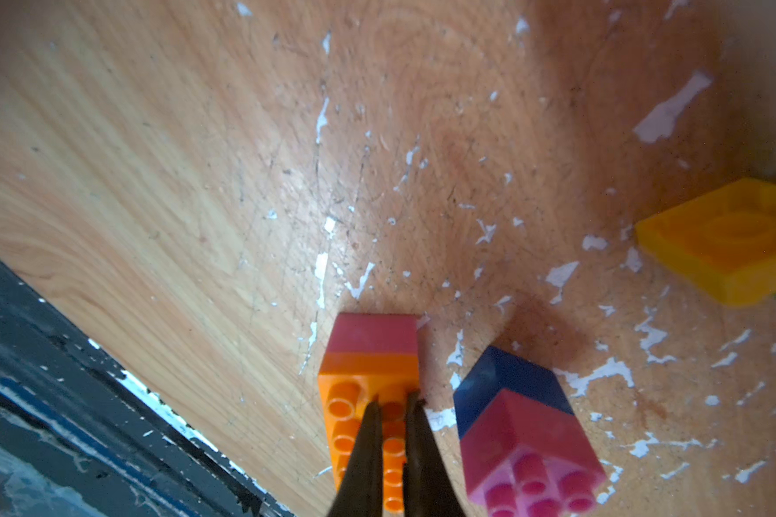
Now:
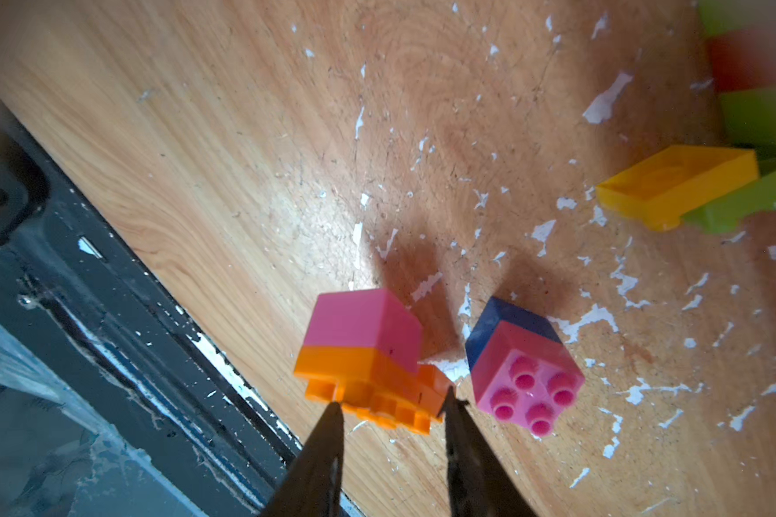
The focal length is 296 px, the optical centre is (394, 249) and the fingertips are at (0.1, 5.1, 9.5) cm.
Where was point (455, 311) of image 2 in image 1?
[443, 360]
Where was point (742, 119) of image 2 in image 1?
out of view
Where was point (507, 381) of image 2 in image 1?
[510, 484]
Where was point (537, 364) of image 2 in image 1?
[549, 462]
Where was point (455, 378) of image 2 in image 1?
[439, 428]
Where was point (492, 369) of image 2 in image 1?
[491, 456]
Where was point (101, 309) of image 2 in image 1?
out of view
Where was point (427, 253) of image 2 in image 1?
[411, 294]
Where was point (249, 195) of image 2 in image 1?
[170, 211]
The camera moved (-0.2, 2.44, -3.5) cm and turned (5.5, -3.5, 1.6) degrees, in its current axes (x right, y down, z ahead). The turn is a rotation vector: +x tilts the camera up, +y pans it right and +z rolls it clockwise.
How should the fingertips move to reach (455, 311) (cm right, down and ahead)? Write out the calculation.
Same point in image 1: (443, 360)
Lens distortion: small
Corrected for the turn = (443, 360) rotated by (-5.5, 3.5, -1.6) degrees = (468, 394)
Disparity in y = 394 − 311 = 83 px
Pixels from centre = 394 − 249 = 145 px
Depth = (focal length × move down − pixels from centre × move ahead) ÷ disparity = (296 × 2.44 − 145 × (-3.5)) ÷ 83 = (722.24 − (-507.5)) ÷ 83 = 1229.74 ÷ 83 = 14.8 cm
Right of the camera ≈ 3.0 cm
Down from the camera ≈ 2.9 cm
From the fingertips = (right, down, depth) − fingertips = (3.0, 2.9, 14.8) − (0.1, 5.1, 9.5) = (2.9, -2.2, 5.3) cm
Between the fingers? no
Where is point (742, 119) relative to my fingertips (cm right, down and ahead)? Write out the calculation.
Same point in image 1: out of view, so can't triangulate
Depth by eye ≈ 10.7 cm
Right of the camera ≈ 12.6 cm
Down from the camera ≈ -4.4 cm
From the fingertips = (right, down, depth) − fingertips = (12.6, -4.4, 10.7) − (0.1, 5.1, 9.5) = (12.5, -9.5, 1.2) cm
Between the fingers? no
